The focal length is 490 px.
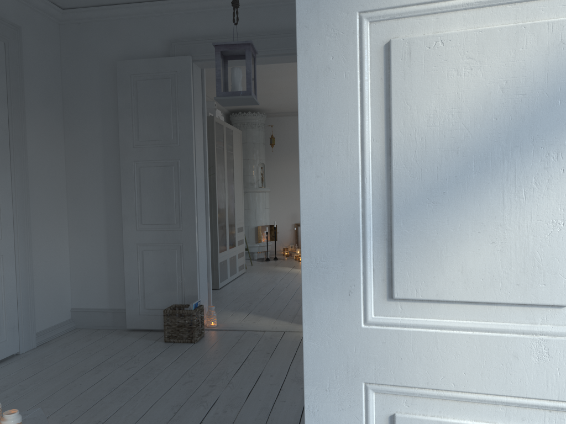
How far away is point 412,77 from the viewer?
908mm

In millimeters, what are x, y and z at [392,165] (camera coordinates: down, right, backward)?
(-104, 207, -928)

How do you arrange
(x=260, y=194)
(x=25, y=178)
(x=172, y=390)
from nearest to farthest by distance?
(x=172, y=390)
(x=25, y=178)
(x=260, y=194)

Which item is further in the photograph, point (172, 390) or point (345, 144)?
point (172, 390)

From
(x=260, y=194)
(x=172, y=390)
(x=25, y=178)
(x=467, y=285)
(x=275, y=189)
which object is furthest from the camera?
(x=275, y=189)

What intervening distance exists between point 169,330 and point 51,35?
2737 mm

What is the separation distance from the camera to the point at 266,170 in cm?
980

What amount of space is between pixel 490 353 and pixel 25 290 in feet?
12.3

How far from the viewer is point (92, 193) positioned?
439 centimetres

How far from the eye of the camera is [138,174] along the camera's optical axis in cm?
423

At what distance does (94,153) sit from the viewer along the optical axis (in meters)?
4.36

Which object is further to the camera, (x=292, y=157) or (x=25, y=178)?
(x=292, y=157)

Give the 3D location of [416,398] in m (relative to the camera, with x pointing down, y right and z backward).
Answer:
(0.34, 0.26, -0.94)

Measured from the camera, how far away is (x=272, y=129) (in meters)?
9.74

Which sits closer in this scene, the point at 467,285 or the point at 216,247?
the point at 467,285

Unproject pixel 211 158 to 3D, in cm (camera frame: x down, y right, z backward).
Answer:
(-78, -89, -611)

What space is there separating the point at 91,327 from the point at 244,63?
2905 millimetres

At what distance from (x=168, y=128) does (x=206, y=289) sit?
1462 millimetres

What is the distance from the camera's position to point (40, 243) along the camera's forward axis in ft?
13.3

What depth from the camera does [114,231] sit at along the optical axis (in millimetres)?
4372

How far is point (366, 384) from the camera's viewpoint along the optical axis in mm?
967

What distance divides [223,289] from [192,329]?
85.5 inches

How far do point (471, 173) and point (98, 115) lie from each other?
407 cm
